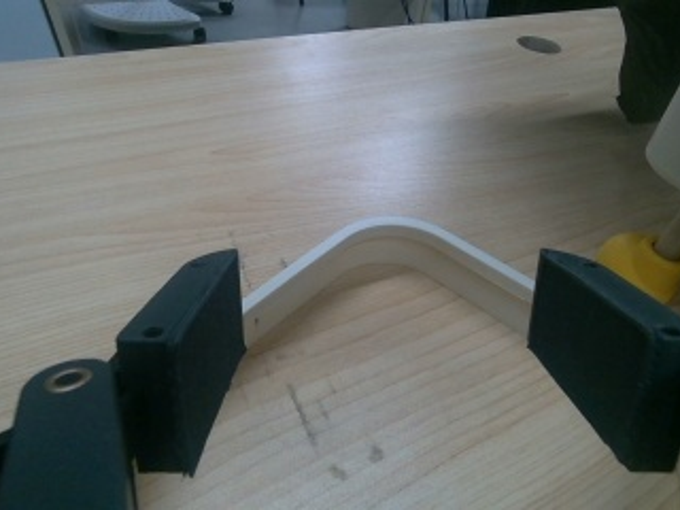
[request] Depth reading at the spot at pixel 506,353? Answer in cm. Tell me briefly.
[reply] The estimated depth of the spot at pixel 506,353 from the camera is 21.5 cm.
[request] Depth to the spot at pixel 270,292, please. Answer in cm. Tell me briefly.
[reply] Measured from the camera, the spot at pixel 270,292 is 18.8 cm away.
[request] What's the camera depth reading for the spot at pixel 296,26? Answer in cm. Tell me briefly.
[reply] In this image, the depth of the spot at pixel 296,26 is roughly 206.6 cm.
